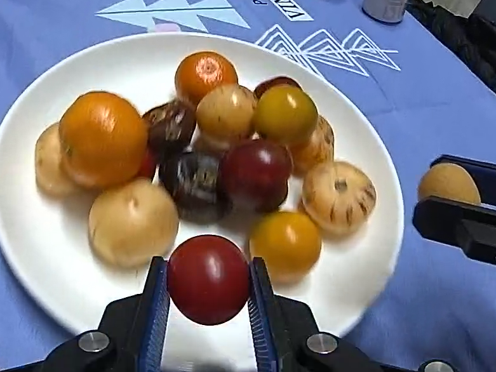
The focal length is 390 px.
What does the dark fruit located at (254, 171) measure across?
0.037m
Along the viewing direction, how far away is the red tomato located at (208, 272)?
0.109m
